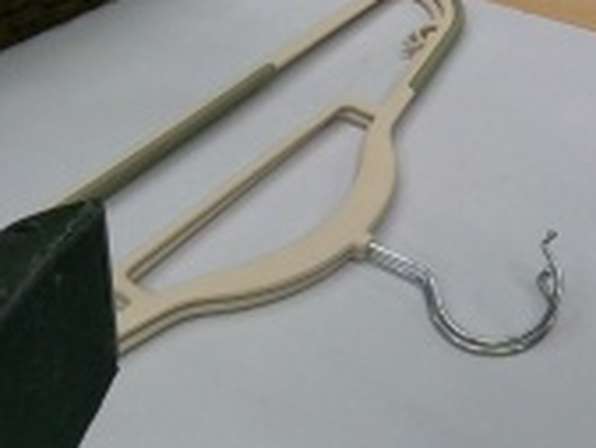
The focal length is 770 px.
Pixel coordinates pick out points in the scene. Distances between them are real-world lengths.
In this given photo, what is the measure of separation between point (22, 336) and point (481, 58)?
1.227 ft

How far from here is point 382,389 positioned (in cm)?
26.5

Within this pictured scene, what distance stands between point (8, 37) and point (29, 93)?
5.7 centimetres

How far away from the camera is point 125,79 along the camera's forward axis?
1.425ft

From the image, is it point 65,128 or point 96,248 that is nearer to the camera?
point 96,248

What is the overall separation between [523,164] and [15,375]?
30.2 cm

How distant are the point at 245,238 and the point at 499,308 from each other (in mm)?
110

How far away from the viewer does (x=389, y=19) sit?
45.6 centimetres

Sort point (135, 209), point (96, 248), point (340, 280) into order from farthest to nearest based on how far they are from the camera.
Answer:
point (135, 209) > point (340, 280) > point (96, 248)

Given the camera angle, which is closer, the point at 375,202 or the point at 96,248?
the point at 96,248

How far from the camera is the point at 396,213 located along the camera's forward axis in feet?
1.083

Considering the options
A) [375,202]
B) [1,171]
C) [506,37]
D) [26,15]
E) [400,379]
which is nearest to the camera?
[400,379]

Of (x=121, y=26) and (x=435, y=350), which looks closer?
(x=435, y=350)

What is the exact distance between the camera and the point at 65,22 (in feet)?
1.613

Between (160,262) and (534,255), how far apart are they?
15.2 cm

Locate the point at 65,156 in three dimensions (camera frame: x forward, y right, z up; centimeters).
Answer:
(38.5, -11.4, 3.3)

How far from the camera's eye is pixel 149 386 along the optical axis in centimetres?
27.7

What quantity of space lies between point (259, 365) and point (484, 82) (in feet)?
0.670

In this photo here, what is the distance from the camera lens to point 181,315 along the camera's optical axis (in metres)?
0.296

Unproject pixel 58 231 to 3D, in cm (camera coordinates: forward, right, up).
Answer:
(8.8, -2.7, -0.1)

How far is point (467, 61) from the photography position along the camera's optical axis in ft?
1.353

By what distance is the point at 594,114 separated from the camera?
36.5 centimetres

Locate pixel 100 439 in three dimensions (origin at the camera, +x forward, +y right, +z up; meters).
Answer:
(0.263, -0.065, -0.071)
